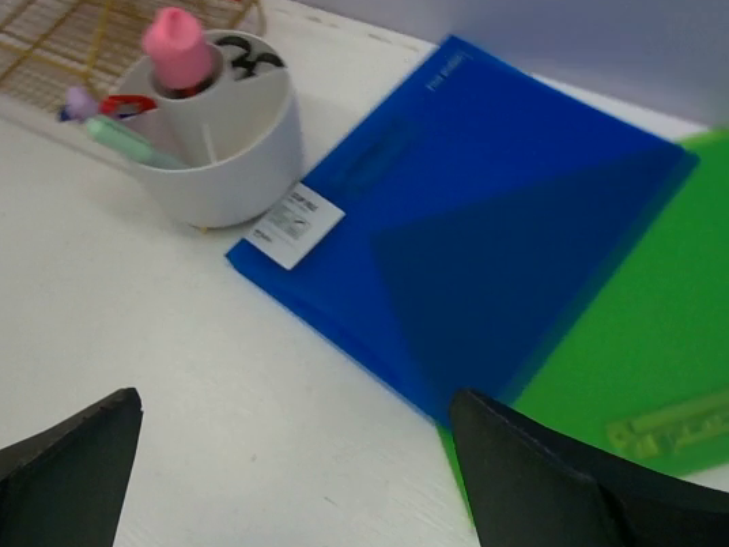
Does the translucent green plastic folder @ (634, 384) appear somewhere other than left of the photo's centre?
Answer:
Yes.
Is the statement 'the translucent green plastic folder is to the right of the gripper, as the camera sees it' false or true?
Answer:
True.
